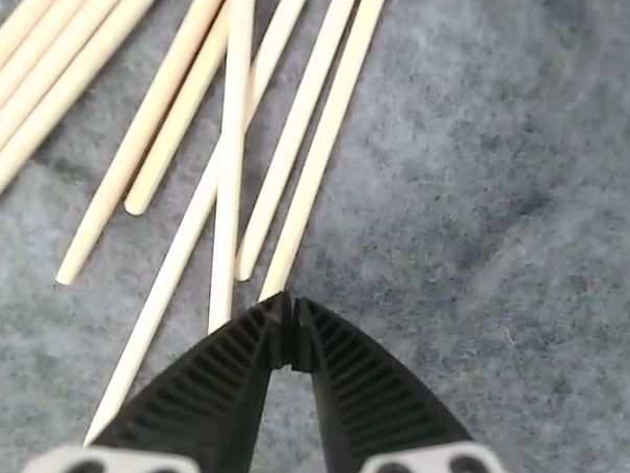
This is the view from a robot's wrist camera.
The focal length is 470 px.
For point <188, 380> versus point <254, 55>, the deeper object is point <254, 55>.
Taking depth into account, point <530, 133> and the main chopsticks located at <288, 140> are 7.0 centimetres apart.
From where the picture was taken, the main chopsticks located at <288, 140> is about 12.9 centimetres away.
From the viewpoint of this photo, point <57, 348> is 13.6 centimetres away.
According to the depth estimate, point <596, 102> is 13.3 centimetres from the camera.
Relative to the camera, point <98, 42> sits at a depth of 12.2 centimetres.
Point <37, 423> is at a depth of 13.8 centimetres.
